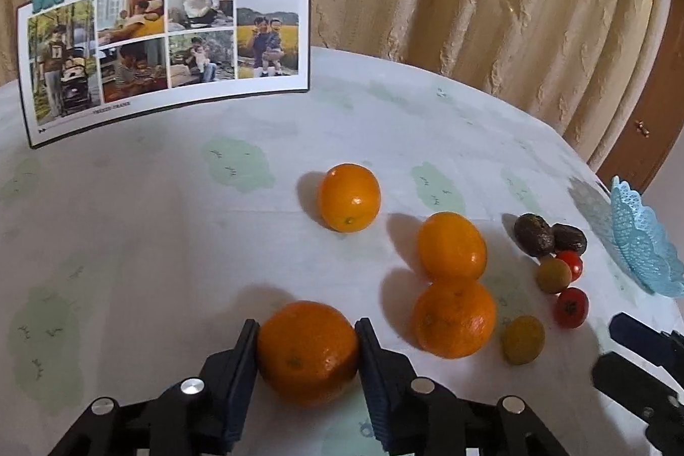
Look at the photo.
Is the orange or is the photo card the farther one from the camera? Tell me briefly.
I think the photo card.
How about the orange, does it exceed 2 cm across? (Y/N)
Y
